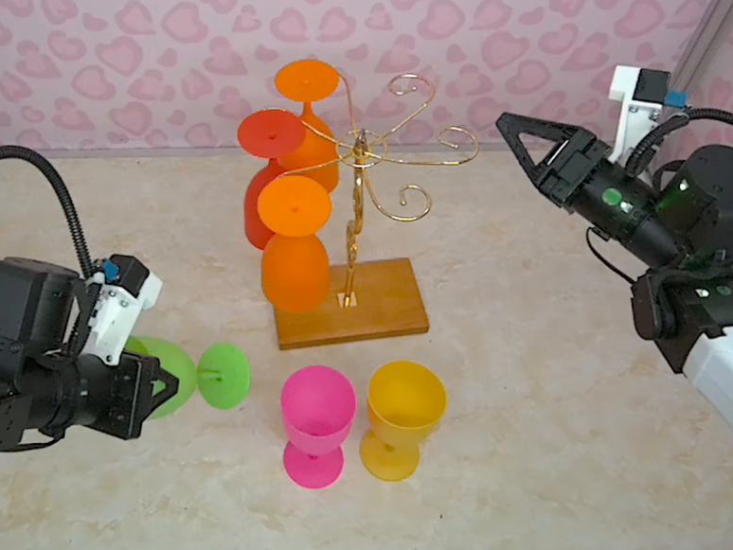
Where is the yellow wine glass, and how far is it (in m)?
(407, 399), 0.804 m
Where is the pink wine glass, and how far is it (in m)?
(317, 401), 0.820 m
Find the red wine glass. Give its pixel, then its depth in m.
(274, 135), 0.778 m
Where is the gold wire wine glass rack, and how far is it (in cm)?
(363, 152), 78.8 cm
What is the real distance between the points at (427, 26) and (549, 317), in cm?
46.9
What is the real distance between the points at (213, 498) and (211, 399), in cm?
14.3
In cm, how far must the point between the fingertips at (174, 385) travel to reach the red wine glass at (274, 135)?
28.6
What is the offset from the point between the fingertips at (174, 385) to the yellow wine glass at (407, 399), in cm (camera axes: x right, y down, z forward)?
24.7, 4.7, 12.6
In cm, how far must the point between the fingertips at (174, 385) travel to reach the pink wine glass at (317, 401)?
21.0
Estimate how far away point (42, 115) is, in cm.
120.7
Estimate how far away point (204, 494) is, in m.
0.863
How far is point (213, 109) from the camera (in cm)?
119.4
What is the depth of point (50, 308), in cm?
51.8
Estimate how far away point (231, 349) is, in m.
0.811
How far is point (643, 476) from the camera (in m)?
0.875
